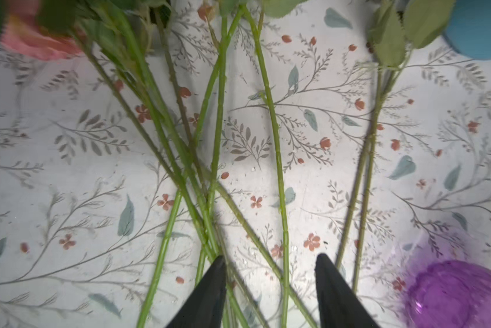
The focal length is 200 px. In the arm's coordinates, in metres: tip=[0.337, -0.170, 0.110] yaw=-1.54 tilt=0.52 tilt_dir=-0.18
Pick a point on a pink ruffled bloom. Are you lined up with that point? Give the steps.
Pink ruffled bloom: at (54, 48)
Going straight down, the gripper lands at: (256, 215)
Gap right in the image ≈ -0.155 m
Gap up in the image ≈ 0.129 m
Image right, in the arm's axes = (cos(yaw), sin(yaw)) = (cos(-1.54), sin(-1.54)) = (0.031, -1.000)
Image up, in the arm's axes = (-sin(yaw), cos(yaw)) = (1.000, 0.031)
Move = gap right × image right + gap up × image up = -0.155 × (0.031, -1.000) + 0.129 × (1.000, 0.031) = (0.124, 0.159) m
Goal = tip + move = (0.337, -0.170) + (0.124, 0.159) = (0.461, -0.011) m
Length of the move = √(0.124² + 0.159²) = 0.202 m
Lined up (within 0.02 m)? 0.202 ≥ 0.02, so no
